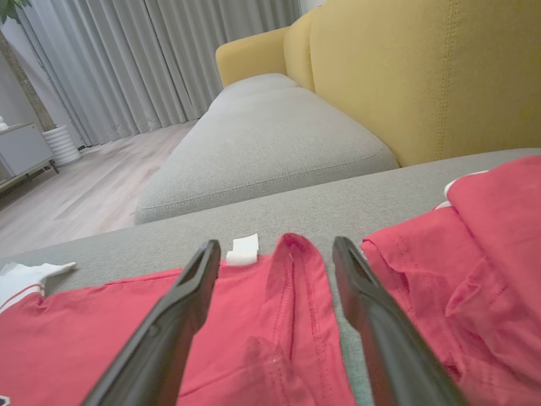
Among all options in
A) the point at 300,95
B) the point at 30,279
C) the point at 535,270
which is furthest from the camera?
the point at 300,95

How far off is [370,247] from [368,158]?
382 millimetres

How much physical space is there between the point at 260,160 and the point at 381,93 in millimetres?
303

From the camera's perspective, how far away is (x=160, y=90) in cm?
337.2

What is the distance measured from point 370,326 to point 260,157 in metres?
0.524

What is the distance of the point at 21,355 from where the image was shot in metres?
0.195

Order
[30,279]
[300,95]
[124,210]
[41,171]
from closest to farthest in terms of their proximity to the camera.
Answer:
[30,279]
[300,95]
[124,210]
[41,171]

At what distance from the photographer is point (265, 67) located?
254.1 cm

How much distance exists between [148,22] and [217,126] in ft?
9.831

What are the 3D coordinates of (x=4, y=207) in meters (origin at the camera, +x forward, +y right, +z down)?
(2.076, -2.039, 0.029)

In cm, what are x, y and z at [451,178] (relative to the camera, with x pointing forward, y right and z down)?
(31.4, 20.5, -2.8)

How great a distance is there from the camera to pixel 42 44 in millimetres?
3082

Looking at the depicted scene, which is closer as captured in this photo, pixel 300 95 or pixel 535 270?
pixel 535 270

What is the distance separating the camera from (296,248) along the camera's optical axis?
22.4cm

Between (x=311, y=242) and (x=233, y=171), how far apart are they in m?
0.344

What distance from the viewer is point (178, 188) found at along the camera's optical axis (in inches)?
21.95

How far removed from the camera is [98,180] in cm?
208.0

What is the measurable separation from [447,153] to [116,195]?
5.650ft

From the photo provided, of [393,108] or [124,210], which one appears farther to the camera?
[124,210]

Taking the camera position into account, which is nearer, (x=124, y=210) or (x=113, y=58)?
(x=124, y=210)

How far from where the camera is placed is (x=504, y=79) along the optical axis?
0.406 metres

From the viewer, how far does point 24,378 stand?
178 millimetres

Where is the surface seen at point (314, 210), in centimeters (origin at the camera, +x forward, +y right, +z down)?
(30.3, 4.8, 0.9)
